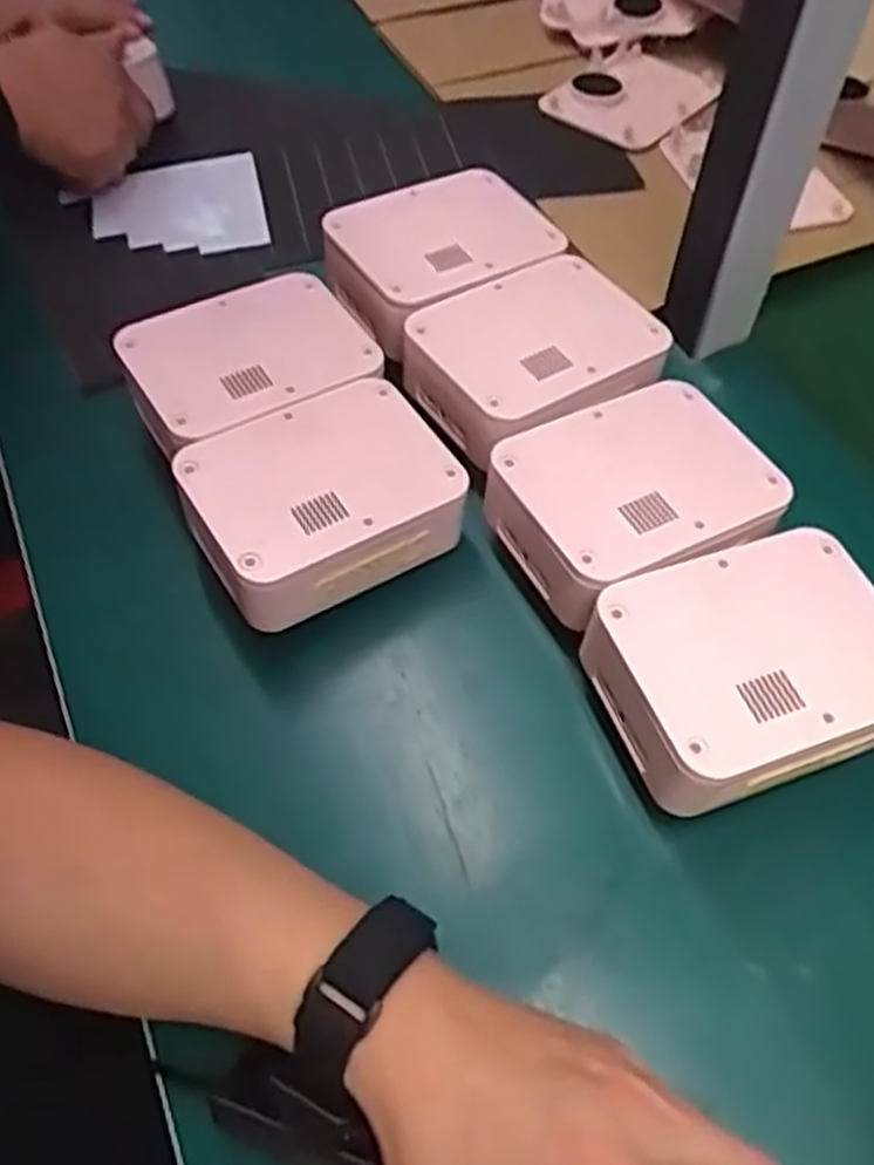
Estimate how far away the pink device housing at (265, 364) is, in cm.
53.4
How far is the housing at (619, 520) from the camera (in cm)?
45.8
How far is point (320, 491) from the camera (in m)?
0.449
